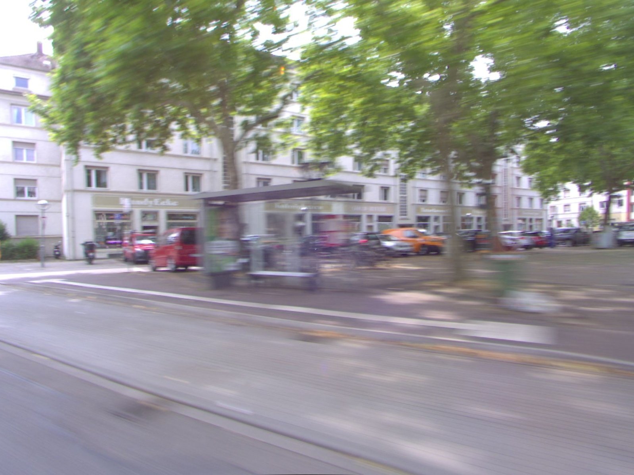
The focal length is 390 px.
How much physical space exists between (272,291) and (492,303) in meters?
5.09

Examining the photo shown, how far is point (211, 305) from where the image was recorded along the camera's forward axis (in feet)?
27.0

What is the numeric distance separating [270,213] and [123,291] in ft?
85.1

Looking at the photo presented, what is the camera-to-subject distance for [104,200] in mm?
28147

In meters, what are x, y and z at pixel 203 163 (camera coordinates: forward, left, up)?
(32.43, 9.53, 5.93)

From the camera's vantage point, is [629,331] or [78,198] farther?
[78,198]

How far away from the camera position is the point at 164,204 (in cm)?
3056

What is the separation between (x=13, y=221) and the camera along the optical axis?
3217 cm

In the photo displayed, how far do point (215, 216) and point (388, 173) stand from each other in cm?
3693

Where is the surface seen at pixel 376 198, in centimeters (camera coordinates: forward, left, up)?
(4367, -660, 412)

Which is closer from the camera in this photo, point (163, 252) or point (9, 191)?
point (163, 252)

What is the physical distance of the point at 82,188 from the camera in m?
27.4

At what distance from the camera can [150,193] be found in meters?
30.0

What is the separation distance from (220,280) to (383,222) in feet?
117

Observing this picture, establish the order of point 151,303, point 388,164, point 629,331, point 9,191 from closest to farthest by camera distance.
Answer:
point 629,331
point 151,303
point 9,191
point 388,164

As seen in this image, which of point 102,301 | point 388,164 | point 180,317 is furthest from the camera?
point 388,164

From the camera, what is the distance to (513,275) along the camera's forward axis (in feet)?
21.4

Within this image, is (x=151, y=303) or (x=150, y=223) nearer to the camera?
(x=151, y=303)

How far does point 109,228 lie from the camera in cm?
3292

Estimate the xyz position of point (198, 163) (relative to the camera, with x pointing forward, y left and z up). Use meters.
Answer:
(32.19, 9.89, 5.91)

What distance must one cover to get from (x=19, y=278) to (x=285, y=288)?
1113 cm

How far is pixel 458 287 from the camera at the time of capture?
9.43 metres

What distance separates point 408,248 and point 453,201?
13402 millimetres
